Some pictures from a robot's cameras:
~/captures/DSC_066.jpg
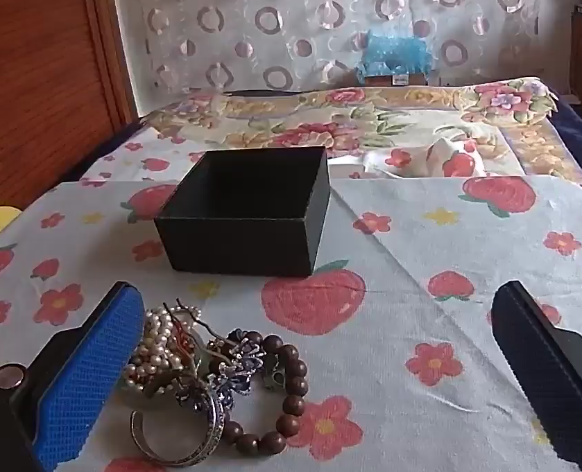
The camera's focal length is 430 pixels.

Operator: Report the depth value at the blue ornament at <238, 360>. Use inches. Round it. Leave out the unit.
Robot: 10
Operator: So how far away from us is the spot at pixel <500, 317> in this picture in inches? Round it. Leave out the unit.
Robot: 4
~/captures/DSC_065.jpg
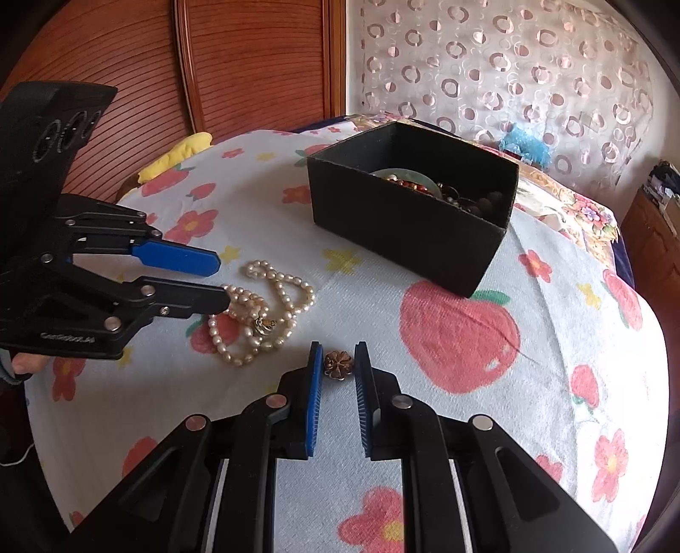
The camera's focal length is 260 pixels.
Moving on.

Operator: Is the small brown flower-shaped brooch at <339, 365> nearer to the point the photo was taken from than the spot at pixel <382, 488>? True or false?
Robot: false
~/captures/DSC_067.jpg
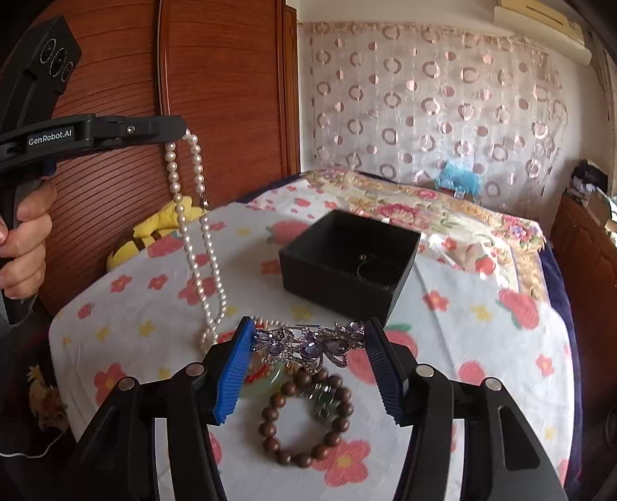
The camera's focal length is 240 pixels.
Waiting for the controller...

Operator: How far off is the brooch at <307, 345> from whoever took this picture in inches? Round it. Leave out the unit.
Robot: 4
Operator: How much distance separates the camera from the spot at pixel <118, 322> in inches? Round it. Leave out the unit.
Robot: 9
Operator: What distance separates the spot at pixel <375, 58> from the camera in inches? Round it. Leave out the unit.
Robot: 59
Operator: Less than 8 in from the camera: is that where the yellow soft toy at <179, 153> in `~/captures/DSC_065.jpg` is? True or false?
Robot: false
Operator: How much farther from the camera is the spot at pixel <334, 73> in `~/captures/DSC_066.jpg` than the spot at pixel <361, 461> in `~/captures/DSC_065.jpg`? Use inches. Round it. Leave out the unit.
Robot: 79
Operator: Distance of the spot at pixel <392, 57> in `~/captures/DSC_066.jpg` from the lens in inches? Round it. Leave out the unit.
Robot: 77
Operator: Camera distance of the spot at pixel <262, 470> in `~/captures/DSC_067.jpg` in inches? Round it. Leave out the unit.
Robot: 5
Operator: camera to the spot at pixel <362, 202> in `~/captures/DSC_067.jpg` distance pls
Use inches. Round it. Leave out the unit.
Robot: 47
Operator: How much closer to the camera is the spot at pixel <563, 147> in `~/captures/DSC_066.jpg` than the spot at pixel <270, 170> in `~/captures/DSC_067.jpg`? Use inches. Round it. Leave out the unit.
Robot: 13
